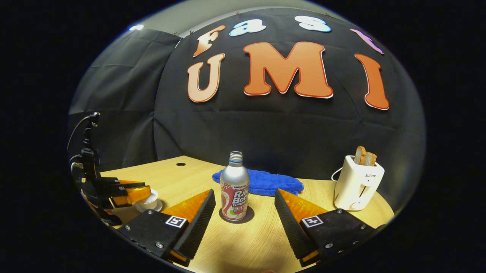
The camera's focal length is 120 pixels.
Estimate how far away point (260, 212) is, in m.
0.28
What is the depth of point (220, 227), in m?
0.21
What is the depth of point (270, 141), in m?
0.54
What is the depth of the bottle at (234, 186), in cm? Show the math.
Actual span ≈ 5.5 cm
Edge pixels: (220, 186), (249, 186)
Span in pixels = 249 - 220 = 29 px
Depth = focal length × actual span / span in pixels = 120 × 5.5 / 29 = 22.8 cm
